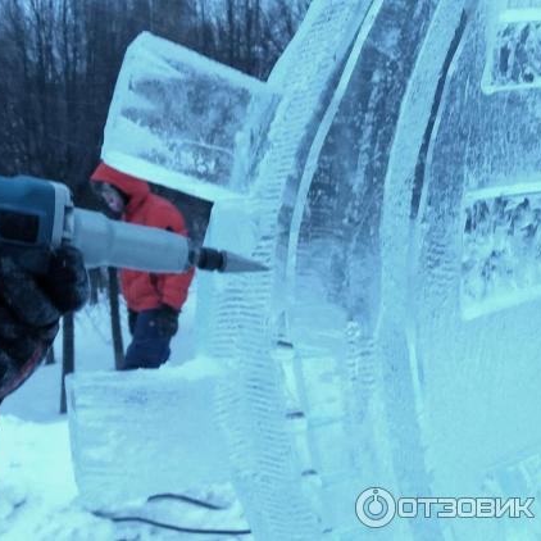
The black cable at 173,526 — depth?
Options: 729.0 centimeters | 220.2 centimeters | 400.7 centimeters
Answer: 400.7 centimeters
